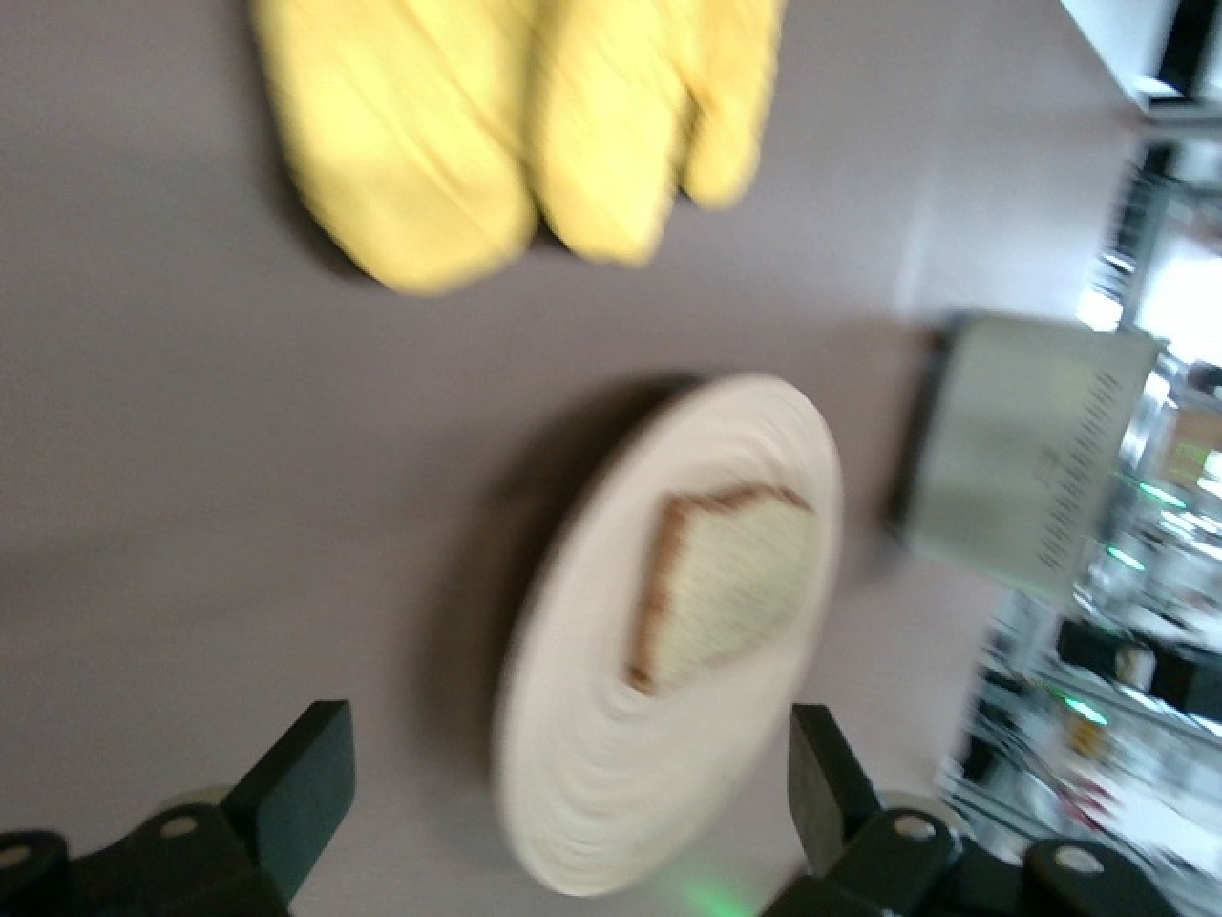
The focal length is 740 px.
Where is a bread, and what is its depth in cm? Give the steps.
Position in the image: (736, 585)
Edge pixels: (707, 665), (748, 484)
Size in the image = √((748 - 707)² + (665 - 484)²) = 186 px
Actual size ≈ 11.8 cm
Distance = focal length × actual size / size in the image = 740 × 11.8 / 186 = 46.9 cm
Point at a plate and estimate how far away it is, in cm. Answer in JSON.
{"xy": [573, 763], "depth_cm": 38.1}
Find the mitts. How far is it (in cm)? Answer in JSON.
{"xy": [518, 117], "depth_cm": 25.2}
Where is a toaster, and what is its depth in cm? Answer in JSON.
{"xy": [1033, 459], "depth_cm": 65.2}
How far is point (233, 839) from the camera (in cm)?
10.2
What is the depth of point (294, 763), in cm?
12.4
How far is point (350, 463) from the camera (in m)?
0.264
